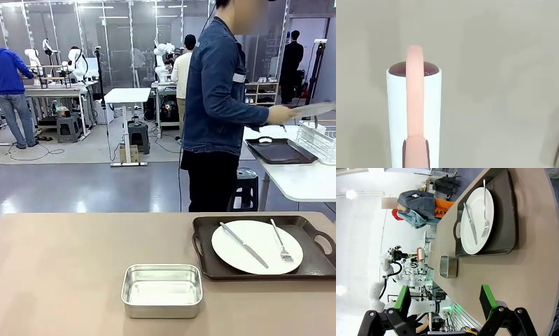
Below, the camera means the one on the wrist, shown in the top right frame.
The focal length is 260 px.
Please determine how far apart the spot at pixel (x=465, y=145) and the white lint roller located at (x=414, y=109) are. I need it in centimetres. Leave out the unit. Answer: 28.7
Along the viewing direction, how far away is the white lint roller located at (x=414, y=109)? I need it in centimetres. Leave out the unit. Answer: 16.5
Quick one: depth of the spot at pixel (x=342, y=164)? I need it in centimetres. Leave out the unit. Answer: 35.2
How far back from the lens is the spot at pixel (x=465, y=145)? I need it in centimetres. Leave out the unit. Answer: 43.5
In terms of distance from the camera, does the spot at pixel (x=525, y=58) exceed the spot at pixel (x=358, y=52)? True or false? Answer: true
what depth is the spot at pixel (x=476, y=90) at
I need it in centimetres. Leave out the unit. Answer: 42.6
I want to know how far the spot at pixel (x=458, y=160) is from the camera. I need it in centimetres. Leave out the unit. Answer: 43.5
